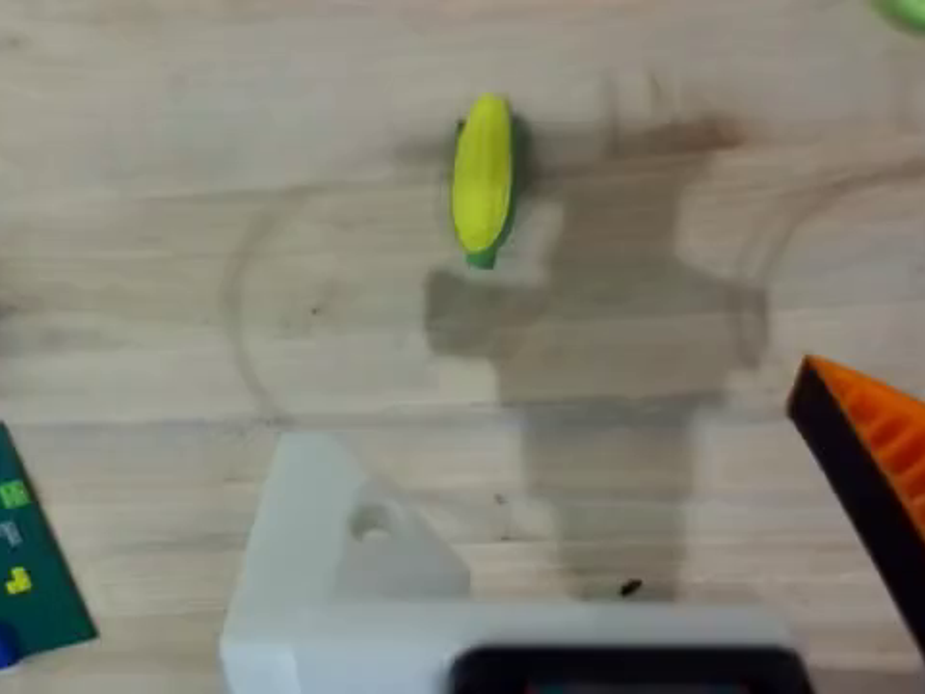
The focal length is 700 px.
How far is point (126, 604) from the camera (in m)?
0.478
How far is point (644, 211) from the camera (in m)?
0.394
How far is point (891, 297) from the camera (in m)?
0.391
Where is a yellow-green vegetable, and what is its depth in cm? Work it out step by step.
Position in the image: (484, 178)
Opposite edges: (476, 266), (493, 96)
Span in the image = sqrt((493 - 476)**2 + (266 - 96)**2) = 171 px
Actual span ~ 9.0 cm
Depth = focal length * actual span / span in the image = 700 * 9.0 / 171 = 36.8 cm
